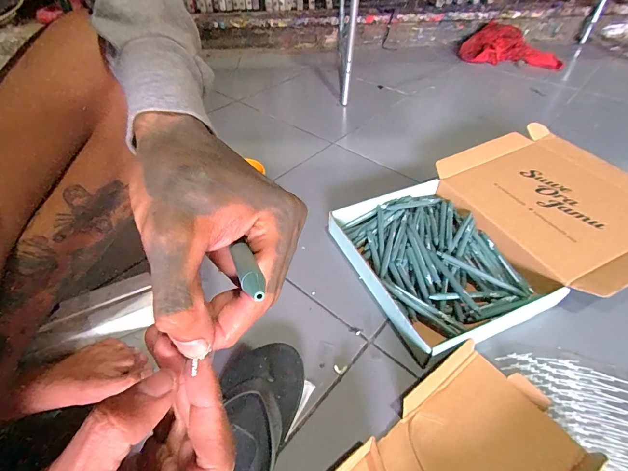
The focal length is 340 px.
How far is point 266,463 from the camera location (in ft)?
1.231

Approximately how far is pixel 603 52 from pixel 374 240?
1351 millimetres

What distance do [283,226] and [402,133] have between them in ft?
2.710

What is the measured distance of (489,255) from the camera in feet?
1.888

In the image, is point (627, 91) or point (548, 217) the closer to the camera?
point (548, 217)

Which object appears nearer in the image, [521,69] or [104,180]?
[104,180]

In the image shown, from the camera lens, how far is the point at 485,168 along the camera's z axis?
0.687 meters

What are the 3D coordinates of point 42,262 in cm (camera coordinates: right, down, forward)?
(-26.1, 2.6, 32.2)

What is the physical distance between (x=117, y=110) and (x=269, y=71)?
1.105 m

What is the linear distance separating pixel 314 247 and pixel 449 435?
0.357 metres

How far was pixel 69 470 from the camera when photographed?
132 mm

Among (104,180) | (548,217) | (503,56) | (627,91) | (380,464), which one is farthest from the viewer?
(503,56)

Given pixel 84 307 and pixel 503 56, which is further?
pixel 503 56

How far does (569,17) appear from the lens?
4.099 ft

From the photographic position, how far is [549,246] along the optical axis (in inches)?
21.35

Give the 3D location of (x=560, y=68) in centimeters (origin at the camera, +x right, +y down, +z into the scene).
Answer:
(81.0, -54.7, 110.3)

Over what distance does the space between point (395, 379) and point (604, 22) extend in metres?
1.650

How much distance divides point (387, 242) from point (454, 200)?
0.171 metres

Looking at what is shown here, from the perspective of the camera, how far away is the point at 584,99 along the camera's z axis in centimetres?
98.6

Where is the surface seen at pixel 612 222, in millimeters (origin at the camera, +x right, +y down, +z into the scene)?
(492, -22, 553)

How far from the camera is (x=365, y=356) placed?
485 millimetres

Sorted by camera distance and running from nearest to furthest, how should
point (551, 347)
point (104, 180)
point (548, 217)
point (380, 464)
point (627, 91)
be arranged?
point (104, 180), point (380, 464), point (551, 347), point (548, 217), point (627, 91)

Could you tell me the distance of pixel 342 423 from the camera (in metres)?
0.420
